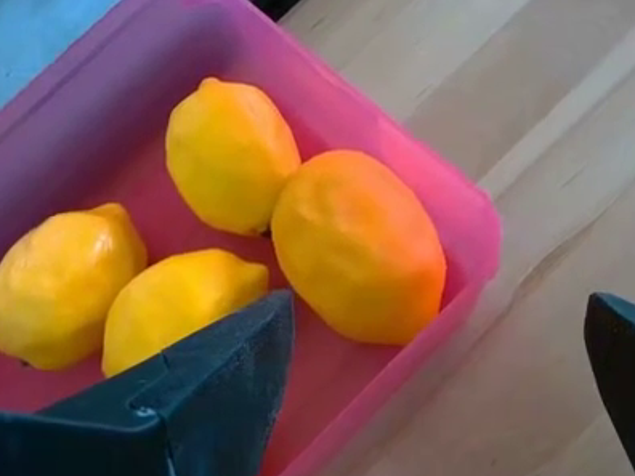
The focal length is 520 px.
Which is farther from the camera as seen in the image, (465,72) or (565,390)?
(465,72)

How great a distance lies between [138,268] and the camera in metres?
0.23

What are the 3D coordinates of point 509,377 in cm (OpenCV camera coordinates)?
(7.2, 5.3, 18.7)

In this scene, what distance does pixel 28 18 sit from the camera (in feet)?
5.70

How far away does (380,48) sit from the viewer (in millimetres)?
253

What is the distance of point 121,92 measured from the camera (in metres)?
0.24

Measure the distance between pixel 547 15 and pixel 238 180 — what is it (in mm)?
161

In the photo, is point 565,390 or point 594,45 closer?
point 565,390

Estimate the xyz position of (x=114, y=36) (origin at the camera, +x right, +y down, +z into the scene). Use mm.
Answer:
(-83, -84, 227)

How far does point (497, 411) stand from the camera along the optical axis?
0.19 m

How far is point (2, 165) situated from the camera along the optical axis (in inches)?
9.49

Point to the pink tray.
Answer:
(132, 55)

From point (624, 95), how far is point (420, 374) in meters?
0.14

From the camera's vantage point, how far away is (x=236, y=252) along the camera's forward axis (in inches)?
9.34

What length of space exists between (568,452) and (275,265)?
136mm

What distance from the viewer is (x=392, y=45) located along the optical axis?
0.25 meters

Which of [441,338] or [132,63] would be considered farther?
[132,63]

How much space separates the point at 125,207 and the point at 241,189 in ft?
0.31
